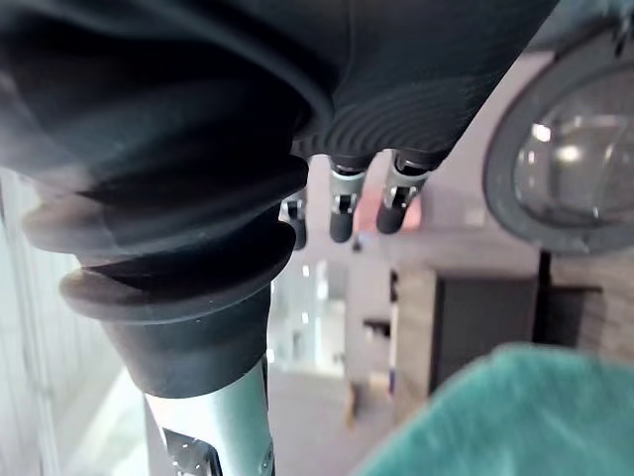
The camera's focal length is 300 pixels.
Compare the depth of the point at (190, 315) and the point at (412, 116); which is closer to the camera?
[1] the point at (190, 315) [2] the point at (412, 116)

[1] the point at (190, 315)

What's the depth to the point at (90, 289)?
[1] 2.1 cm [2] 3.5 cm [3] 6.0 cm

[3] 6.0 cm

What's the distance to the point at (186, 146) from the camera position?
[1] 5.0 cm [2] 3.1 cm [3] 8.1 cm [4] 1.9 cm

[1] 5.0 cm

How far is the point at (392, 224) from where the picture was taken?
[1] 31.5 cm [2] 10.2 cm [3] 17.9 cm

[3] 17.9 cm

